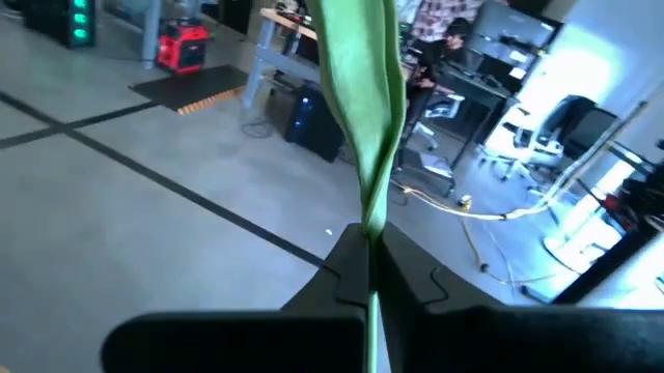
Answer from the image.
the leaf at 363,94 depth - 0.09 m
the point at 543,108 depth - 4.04 m
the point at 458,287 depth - 0.06 m
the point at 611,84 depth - 3.85 m
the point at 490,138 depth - 4.19 m
